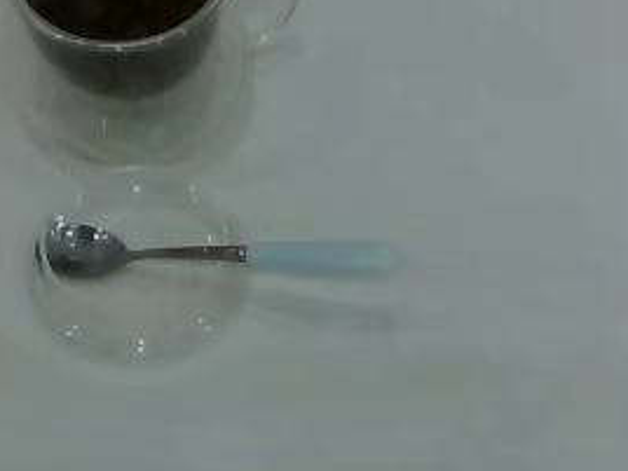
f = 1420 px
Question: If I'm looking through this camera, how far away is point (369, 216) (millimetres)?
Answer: approximately 594 mm

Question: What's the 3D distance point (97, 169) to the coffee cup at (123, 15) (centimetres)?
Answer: approximately 7.1 cm

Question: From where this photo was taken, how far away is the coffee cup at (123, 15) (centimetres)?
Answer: approximately 56.6 cm

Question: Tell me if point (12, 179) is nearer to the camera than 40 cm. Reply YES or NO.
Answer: NO

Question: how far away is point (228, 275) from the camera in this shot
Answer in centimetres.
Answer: approximately 57.3 cm

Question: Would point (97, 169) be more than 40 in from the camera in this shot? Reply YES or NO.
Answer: NO

